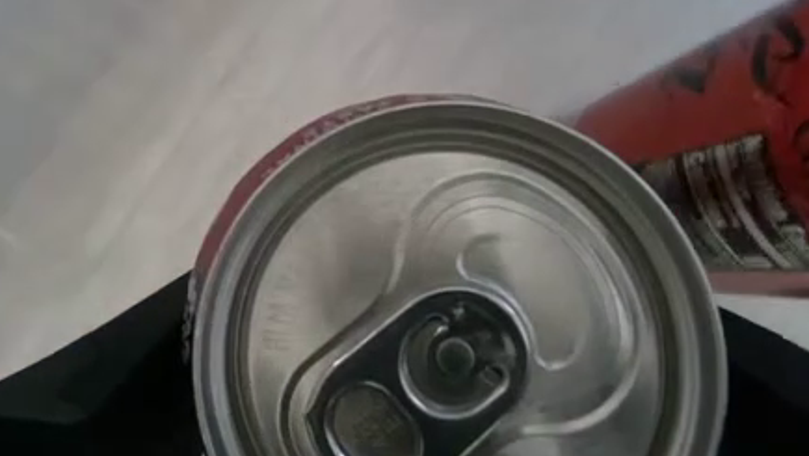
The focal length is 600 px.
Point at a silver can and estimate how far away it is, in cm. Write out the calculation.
Pixel: (460, 365)
Edges: (190, 305), (713, 305)
Size in pixels = 713 − 190 = 523 px
Physical size ≈ 5.8 cm
Distance from the camera = focal length × physical size ÷ size in pixels = 600 × 5.8 ÷ 523 = 6.7 cm
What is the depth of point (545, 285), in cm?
6.7
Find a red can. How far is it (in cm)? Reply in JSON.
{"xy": [761, 129], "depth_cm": 11.2}
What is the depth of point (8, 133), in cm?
20.7
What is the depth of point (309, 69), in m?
0.219
